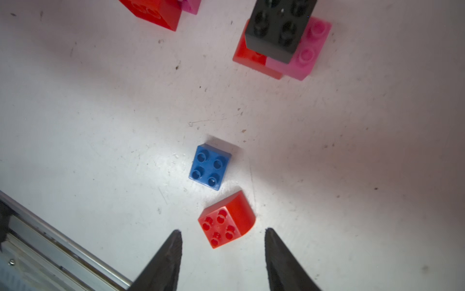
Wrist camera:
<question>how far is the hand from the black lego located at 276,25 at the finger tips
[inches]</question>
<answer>about 4.8in</answer>
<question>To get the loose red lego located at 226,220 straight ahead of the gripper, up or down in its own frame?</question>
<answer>down</answer>
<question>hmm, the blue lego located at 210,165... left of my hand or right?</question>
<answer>left</answer>
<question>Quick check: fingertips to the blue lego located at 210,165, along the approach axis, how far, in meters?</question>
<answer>about 0.067m</answer>
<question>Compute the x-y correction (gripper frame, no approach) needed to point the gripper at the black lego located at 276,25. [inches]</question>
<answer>right: 1.2in, up: 4.1in</answer>
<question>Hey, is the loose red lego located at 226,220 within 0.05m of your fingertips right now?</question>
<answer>no</answer>
